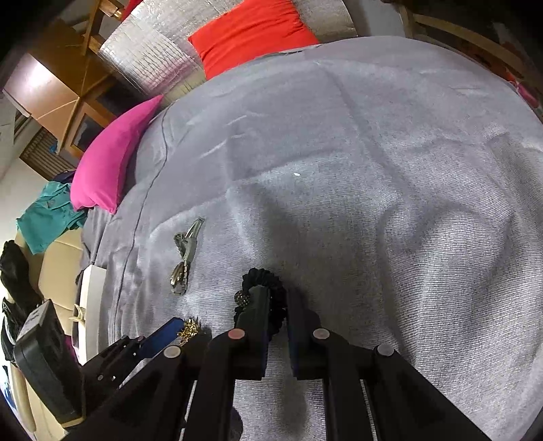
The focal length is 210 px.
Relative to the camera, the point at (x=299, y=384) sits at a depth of 4.2 inches.
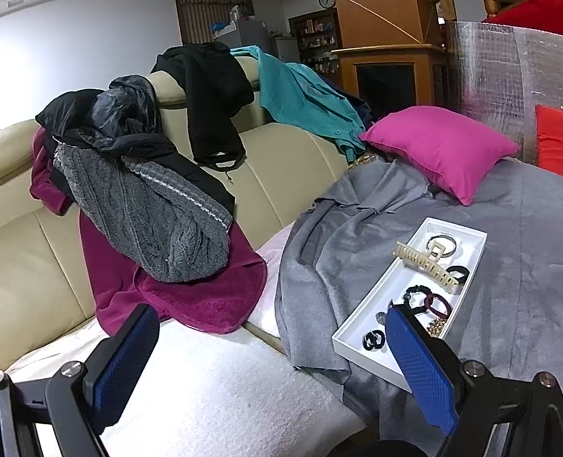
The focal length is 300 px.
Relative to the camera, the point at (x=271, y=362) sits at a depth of 16.4 inches.
